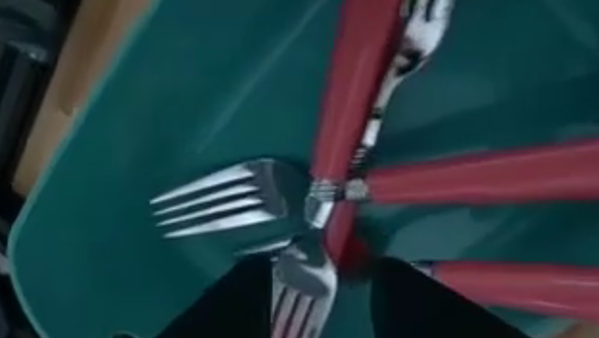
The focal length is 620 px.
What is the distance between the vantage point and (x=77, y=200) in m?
0.21

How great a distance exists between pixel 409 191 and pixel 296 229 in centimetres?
6.0

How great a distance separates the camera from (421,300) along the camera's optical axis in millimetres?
86

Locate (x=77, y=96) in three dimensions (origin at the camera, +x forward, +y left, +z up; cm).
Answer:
(27.1, 9.8, 3.2)

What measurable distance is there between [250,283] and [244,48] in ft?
0.47

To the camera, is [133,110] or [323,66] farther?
[323,66]

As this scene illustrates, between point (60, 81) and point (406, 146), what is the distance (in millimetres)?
152

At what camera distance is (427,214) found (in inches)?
9.35

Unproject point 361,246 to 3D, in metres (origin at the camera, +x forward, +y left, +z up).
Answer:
(0.246, -0.024, -0.031)

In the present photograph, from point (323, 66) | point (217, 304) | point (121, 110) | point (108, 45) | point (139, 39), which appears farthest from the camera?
point (108, 45)

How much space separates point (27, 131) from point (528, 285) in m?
0.22

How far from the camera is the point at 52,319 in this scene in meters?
0.21

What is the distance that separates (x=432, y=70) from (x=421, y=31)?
1.09 inches

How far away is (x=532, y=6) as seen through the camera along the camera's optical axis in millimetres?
201

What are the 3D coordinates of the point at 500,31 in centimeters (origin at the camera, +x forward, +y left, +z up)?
(20.8, -6.6, 4.5)

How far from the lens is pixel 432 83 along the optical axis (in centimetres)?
22.1

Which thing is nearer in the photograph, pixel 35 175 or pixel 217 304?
pixel 217 304

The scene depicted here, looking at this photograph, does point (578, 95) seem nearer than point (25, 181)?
Yes

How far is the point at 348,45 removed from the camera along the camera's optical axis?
0.641 feet

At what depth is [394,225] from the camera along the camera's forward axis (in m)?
0.24

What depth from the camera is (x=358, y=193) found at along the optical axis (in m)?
0.22

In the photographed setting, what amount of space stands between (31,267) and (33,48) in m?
0.09

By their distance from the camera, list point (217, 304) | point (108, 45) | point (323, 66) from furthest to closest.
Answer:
point (108, 45)
point (323, 66)
point (217, 304)
